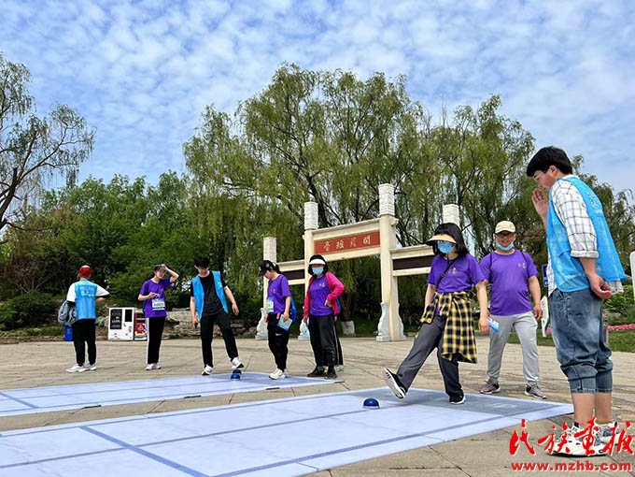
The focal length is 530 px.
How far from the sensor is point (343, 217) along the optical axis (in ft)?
71.9

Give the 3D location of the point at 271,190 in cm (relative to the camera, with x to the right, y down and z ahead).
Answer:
(-181, -188, 2062)

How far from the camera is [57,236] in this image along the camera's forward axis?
109ft

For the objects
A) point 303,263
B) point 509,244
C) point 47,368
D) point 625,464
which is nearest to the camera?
point 625,464

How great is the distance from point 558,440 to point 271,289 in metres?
4.60

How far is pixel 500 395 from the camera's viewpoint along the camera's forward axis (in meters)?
5.26

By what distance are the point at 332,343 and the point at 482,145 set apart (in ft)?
51.4

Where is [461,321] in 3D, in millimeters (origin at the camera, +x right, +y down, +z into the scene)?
(1251, 717, 4570)

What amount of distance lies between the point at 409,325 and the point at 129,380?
17553mm

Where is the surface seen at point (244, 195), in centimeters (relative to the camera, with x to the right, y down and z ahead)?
(-302, -179, 2170)

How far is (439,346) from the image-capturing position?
15.0ft

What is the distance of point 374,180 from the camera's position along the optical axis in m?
21.8

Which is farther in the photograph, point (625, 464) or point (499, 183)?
point (499, 183)

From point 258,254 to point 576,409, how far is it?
64.2 feet

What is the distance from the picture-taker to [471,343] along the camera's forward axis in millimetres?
4539

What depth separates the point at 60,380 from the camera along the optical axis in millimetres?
7336

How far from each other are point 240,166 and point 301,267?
4.82m

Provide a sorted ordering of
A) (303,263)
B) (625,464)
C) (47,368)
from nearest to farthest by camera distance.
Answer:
(625,464), (47,368), (303,263)

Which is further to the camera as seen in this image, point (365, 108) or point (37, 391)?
point (365, 108)

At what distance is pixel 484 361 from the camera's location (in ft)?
32.1

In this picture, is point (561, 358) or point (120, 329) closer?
point (561, 358)

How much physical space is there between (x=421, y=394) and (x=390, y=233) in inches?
514

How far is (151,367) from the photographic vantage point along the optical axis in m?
8.62
